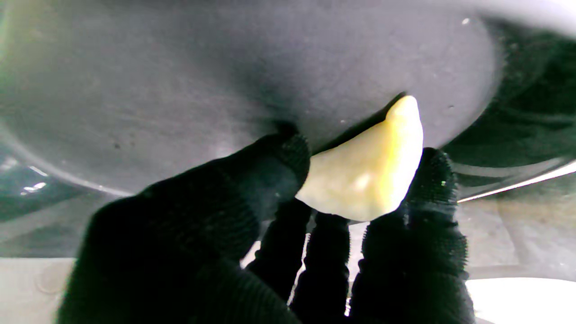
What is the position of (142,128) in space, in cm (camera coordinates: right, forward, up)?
(-5.3, 8.6, 1.2)

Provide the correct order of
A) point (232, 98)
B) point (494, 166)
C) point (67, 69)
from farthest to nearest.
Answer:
point (494, 166)
point (232, 98)
point (67, 69)

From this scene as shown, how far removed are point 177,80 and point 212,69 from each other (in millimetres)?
11

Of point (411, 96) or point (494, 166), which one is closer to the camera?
point (411, 96)

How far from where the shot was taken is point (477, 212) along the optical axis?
0.537m

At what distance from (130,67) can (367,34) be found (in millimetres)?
61

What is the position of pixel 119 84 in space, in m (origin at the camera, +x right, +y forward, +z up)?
(-0.047, 0.066, 0.021)

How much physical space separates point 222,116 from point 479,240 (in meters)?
0.630

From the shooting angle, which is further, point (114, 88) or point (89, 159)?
point (89, 159)

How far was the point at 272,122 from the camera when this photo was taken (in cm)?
9.6

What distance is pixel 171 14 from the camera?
0.165ft

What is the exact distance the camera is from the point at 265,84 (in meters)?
0.075

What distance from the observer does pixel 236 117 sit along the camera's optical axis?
0.089 metres

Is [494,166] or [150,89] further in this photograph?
[494,166]

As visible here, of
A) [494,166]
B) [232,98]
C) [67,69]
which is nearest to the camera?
[67,69]

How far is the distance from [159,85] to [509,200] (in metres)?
0.641

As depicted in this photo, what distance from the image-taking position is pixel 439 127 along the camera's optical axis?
12.4 cm

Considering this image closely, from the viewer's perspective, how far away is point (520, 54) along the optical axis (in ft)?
0.253

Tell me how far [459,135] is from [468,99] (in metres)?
0.039

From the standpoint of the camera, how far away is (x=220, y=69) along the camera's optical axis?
0.219 ft

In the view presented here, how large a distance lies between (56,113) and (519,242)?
669 millimetres

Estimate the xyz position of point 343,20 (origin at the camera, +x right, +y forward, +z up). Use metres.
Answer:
(0.012, 0.058, 0.034)

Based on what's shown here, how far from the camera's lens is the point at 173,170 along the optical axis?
0.122 meters
